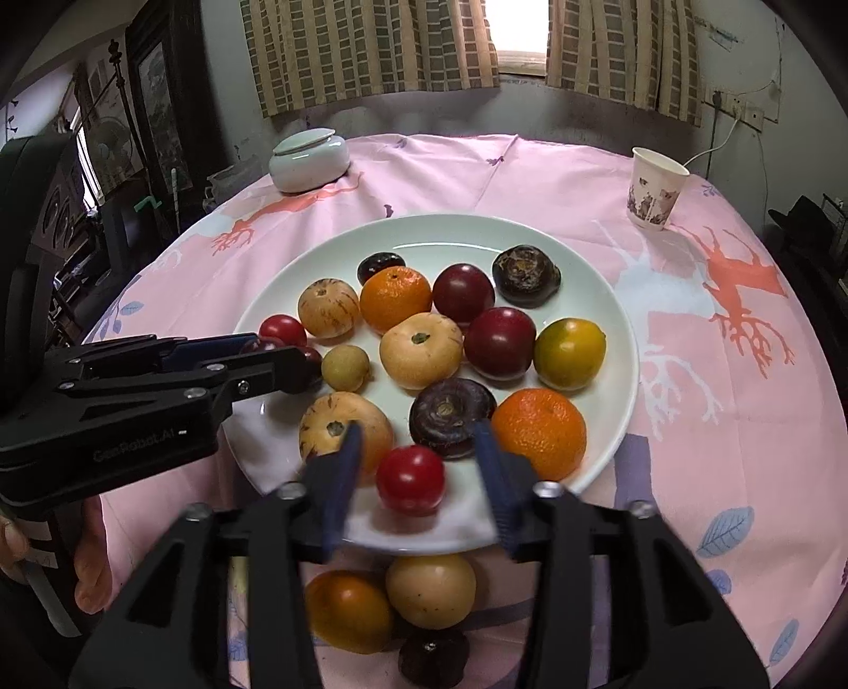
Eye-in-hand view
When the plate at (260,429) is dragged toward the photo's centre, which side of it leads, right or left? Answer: right
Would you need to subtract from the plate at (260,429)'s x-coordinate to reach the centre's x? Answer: no
